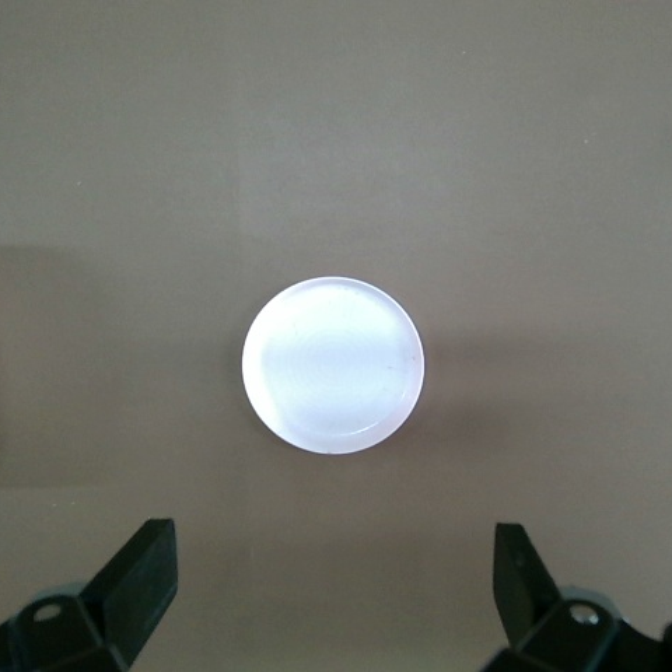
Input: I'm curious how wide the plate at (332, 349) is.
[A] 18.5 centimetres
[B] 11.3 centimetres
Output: [A] 18.5 centimetres
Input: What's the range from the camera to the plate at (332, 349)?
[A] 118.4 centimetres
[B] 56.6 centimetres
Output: [B] 56.6 centimetres
